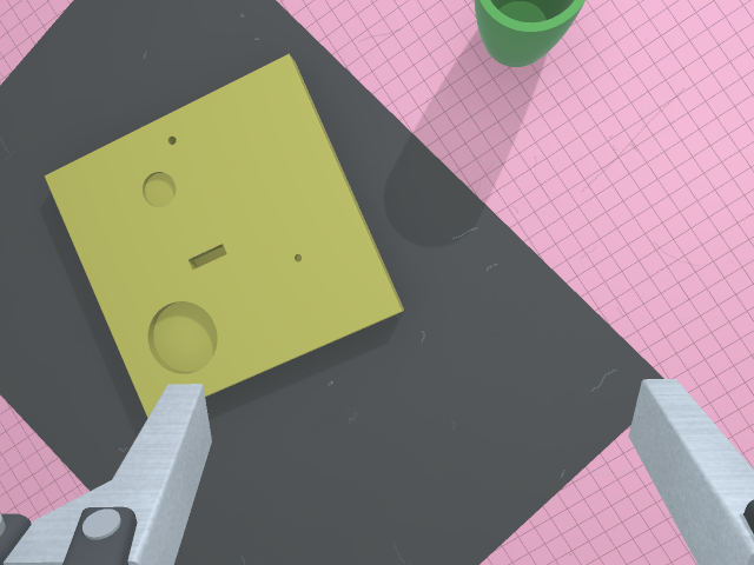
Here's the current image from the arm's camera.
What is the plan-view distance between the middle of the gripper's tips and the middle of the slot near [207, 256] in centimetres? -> 13.2
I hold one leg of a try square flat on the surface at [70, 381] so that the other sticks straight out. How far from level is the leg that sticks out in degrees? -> 90
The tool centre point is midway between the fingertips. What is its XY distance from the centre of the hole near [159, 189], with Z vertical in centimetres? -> 17.0
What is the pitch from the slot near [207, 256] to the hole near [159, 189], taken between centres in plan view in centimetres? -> 4.6
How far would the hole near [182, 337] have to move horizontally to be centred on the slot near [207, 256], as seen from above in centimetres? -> 4.7
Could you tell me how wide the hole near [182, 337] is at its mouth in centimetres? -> 4.0
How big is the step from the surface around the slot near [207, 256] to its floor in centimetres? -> 0.8
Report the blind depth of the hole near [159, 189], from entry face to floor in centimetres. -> 0.3
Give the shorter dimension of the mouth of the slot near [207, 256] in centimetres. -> 0.6
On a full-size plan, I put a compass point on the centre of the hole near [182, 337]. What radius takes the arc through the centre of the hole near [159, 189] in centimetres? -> 8.3
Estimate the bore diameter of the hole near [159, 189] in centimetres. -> 1.9
